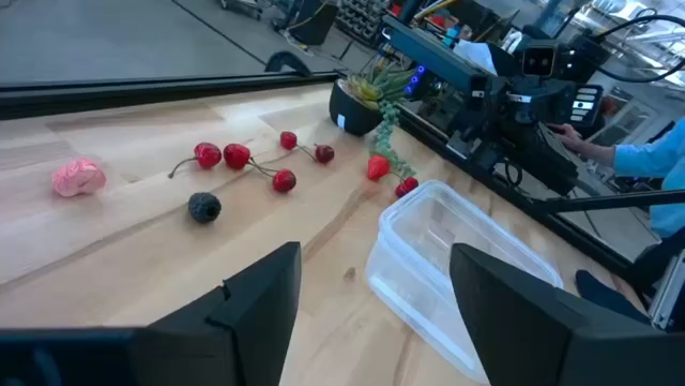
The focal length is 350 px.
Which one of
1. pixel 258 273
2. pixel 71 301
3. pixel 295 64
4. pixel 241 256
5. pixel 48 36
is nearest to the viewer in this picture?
pixel 258 273

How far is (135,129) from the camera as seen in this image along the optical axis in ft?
1.075

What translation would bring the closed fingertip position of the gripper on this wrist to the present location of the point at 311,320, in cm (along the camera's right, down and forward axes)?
(-3.5, 7.4, 15.0)

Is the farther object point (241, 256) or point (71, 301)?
point (241, 256)

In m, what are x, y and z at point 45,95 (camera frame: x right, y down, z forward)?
(-0.246, -0.082, 0.281)

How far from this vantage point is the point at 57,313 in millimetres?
186

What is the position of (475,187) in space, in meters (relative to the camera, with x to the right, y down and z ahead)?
(0.272, -0.019, 0.723)

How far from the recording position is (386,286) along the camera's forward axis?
30.7cm

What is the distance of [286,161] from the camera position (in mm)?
413

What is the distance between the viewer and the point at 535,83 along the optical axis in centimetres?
51.2

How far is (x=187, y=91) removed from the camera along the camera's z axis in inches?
16.41

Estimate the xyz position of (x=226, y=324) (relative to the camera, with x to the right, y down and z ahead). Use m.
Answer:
(-0.020, 0.022, 0.059)

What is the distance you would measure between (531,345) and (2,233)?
0.274 meters

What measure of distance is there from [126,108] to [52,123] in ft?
0.239

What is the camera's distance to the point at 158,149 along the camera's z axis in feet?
1.055

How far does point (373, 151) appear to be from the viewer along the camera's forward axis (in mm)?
557

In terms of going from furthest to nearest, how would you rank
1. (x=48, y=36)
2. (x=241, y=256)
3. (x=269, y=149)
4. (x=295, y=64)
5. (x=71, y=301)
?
(x=48, y=36) > (x=295, y=64) > (x=269, y=149) > (x=241, y=256) > (x=71, y=301)

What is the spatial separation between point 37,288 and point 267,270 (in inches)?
7.44

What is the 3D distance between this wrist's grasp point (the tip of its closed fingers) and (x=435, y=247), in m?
0.317

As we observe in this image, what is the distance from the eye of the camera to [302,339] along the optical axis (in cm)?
24.3

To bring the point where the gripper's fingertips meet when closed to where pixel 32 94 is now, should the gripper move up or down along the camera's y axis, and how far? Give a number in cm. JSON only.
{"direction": "up", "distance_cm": 10.0}

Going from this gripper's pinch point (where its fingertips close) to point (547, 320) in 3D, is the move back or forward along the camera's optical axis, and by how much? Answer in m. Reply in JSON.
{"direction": "back", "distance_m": 0.047}

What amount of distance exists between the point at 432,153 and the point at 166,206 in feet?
1.927

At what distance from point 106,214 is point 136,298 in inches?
2.84

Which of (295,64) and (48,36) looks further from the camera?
(48,36)

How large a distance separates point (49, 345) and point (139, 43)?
8.176ft
